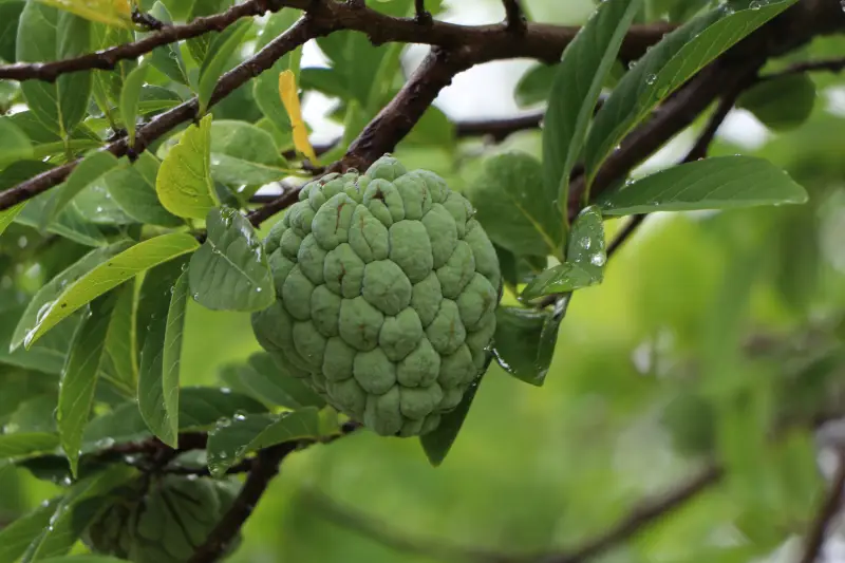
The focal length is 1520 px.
Guess how far the green leaf near column 707, row 188 is from the lens.
A. 19.1 inches
B. 41.4 inches
A
Measure how far the green leaf near column 707, row 188 and the sugar apple fruit near column 381, row 295 are from each other.
A. 4.3 inches
B. 2.3 inches
A
What's the 3D distance pixel column 229, row 405 to pixel column 377, row 362?
A. 2.8 inches
B. 4.2 inches
C. 6.5 inches
B
Can you tell how far the sugar apple fruit near column 381, row 295 is from the camera?
A. 4.8 inches
B. 11.8 inches
C. 18.6 inches
D. 7.5 inches
C
Length of the straight line joining pixel column 383, row 201 and pixel column 469, row 45?
A. 11.9 inches
B. 1.7 inches
C. 3.3 inches
D. 6.3 inches
C
what is distance of pixel column 383, row 201 to the camera
A. 10.0 inches
B. 5.2 inches
C. 19.0 inches
C
Depth-wise, pixel column 229, row 405 or pixel column 377, row 362: which comes first?
A. pixel column 377, row 362
B. pixel column 229, row 405
A
Pixel column 469, row 45 is less than 10 inches from camera, true?
A. Yes
B. No
B
